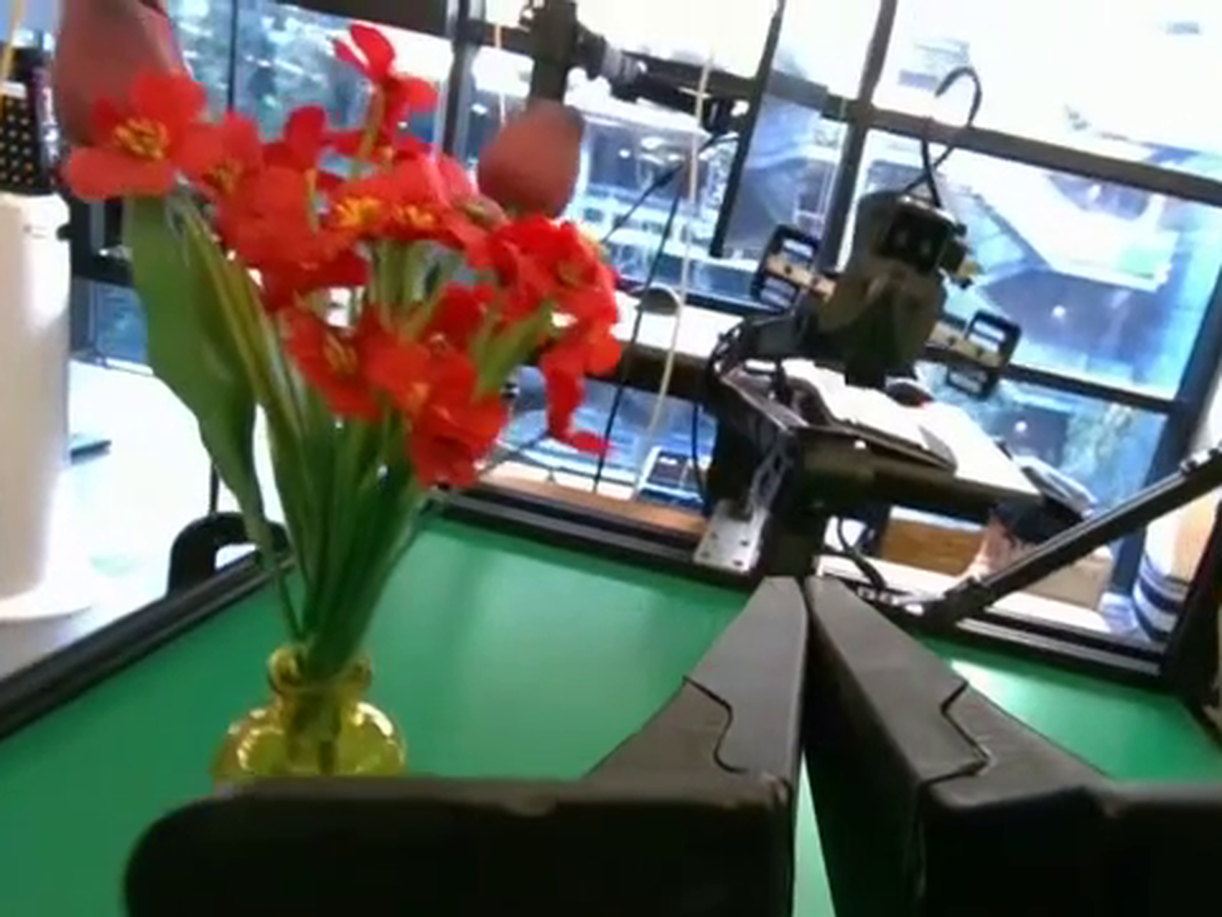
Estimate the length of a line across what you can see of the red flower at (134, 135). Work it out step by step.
Actual span ≈ 3.4 cm
Endpoints: (110, 198), (159, 72)
Apparent span = √((159 − 110)² + (198 − 72)²) = 135 px
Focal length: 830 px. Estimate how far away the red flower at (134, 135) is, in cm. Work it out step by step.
Distance from the camera = focal length × actual span / apparent span = 830 × 3.4 / 135 = 20.9 cm
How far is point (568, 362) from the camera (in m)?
0.261
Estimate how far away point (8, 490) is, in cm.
197.1
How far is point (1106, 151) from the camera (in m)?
3.294
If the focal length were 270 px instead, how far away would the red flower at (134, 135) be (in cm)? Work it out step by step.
Distance from the camera = focal length × actual span / apparent span = 270 × 3.4 / 135 = 6.8 cm
